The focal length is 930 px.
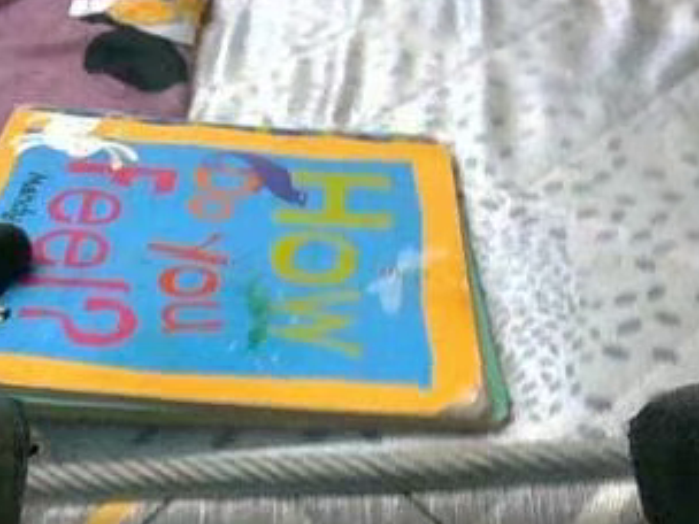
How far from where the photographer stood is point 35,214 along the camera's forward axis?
35.0 cm

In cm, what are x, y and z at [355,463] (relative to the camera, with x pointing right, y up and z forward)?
(0.1, -6.0, 27.4)

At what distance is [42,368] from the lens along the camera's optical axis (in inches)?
11.18

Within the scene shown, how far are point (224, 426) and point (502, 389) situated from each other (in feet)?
0.284

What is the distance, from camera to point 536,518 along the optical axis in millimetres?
263

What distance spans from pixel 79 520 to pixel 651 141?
276 millimetres

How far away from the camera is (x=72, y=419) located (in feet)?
0.942

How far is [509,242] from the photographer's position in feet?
1.180

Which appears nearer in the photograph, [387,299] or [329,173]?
[387,299]

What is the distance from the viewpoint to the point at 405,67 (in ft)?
1.637

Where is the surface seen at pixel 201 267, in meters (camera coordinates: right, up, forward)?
(-0.053, -0.003, 0.334)

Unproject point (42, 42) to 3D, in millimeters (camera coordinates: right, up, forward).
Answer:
(-170, 120, 520)

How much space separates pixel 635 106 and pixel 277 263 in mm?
191

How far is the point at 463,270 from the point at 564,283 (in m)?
0.035

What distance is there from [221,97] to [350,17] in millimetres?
109

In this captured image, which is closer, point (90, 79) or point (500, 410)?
point (500, 410)

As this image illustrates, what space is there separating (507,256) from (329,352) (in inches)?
3.44

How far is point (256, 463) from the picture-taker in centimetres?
27.7

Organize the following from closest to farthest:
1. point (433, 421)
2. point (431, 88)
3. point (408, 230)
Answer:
1. point (433, 421)
2. point (408, 230)
3. point (431, 88)

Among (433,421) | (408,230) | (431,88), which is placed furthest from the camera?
(431,88)

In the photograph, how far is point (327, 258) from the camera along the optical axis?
13.47 inches

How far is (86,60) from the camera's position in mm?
504
